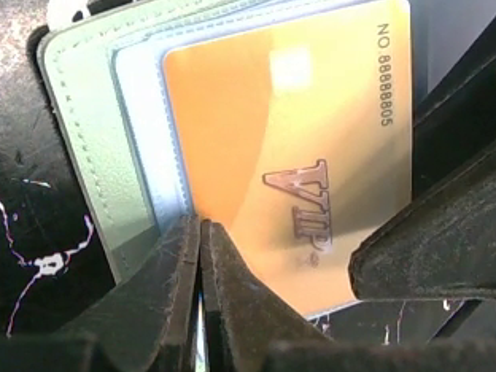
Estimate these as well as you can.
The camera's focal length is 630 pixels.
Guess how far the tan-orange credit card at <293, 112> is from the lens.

13.9 cm

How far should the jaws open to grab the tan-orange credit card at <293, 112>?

5.4 cm

